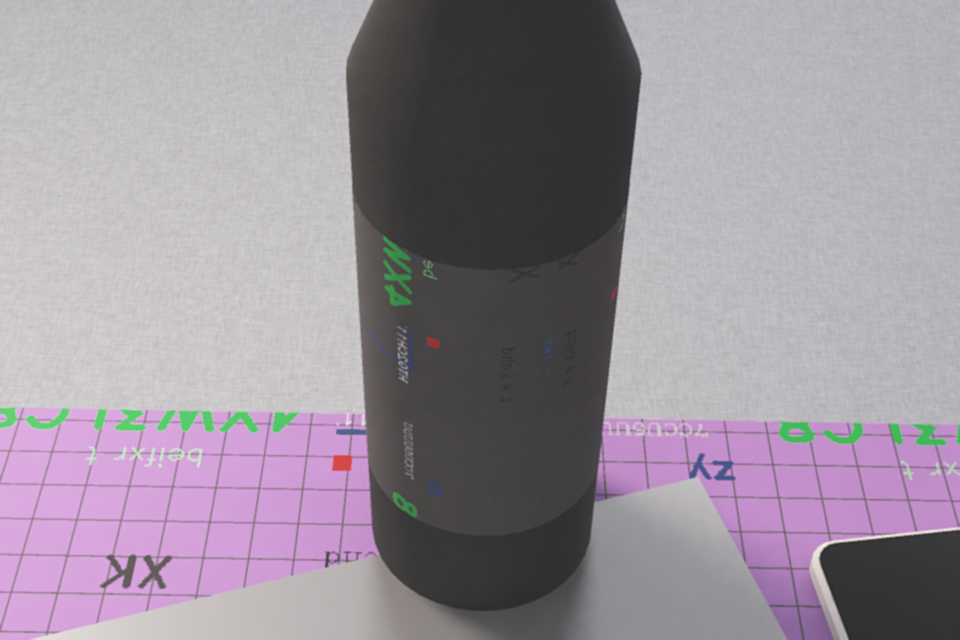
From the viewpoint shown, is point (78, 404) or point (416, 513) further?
point (78, 404)

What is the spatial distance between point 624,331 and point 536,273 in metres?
1.548

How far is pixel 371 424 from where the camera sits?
0.449 m

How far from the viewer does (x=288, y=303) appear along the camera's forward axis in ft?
6.373

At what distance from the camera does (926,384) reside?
185.3 cm

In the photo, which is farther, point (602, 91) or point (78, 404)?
point (78, 404)

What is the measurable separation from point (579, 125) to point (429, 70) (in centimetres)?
3.8

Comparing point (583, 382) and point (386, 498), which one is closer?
point (583, 382)

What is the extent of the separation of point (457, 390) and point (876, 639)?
16.5cm

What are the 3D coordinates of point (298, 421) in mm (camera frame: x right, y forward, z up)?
(-67, 536, -37)

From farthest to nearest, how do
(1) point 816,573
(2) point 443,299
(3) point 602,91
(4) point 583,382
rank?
1. (1) point 816,573
2. (4) point 583,382
3. (2) point 443,299
4. (3) point 602,91

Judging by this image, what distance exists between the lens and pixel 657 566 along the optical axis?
1.612 ft

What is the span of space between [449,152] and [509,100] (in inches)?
0.76

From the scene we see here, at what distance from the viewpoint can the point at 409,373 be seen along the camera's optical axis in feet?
1.344

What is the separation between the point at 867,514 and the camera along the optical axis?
1.671ft

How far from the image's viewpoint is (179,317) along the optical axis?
192.0 centimetres

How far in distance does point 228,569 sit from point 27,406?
4.584 feet

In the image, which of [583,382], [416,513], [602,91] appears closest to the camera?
[602,91]

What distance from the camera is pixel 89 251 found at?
2.011m

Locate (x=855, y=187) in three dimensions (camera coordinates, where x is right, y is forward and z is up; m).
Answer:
(0.550, 2.139, 0.194)

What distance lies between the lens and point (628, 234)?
2.055m

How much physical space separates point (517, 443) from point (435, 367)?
0.038 meters

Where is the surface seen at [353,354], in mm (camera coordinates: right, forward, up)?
(-162, 1876, -44)
